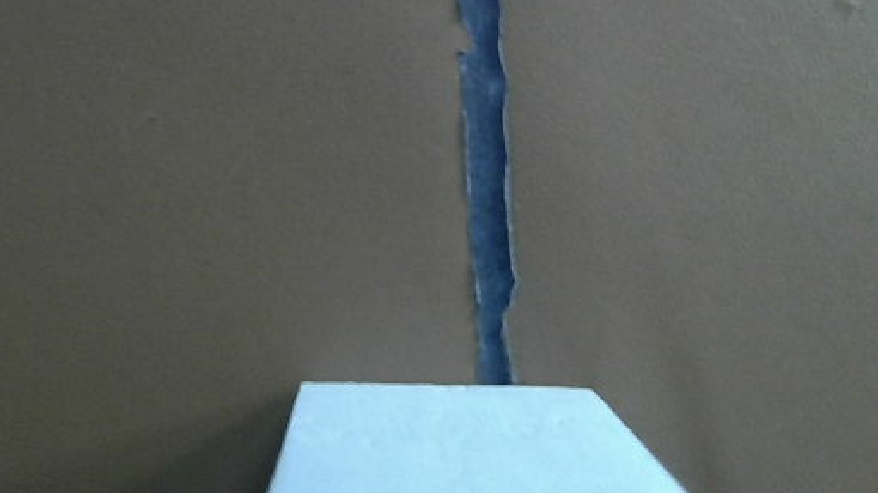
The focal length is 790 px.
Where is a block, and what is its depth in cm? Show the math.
Pixel: (390, 469)
Edge pixels: (277, 469), (664, 469)
Span in the image = 664 - 277 = 387 px
True span ~ 6.0 cm
Distance = focal length * true span / span in the image = 790 * 6.0 / 387 = 12.2 cm
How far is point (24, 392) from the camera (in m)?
0.16
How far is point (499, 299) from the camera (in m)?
0.17
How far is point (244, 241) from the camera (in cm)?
16.7
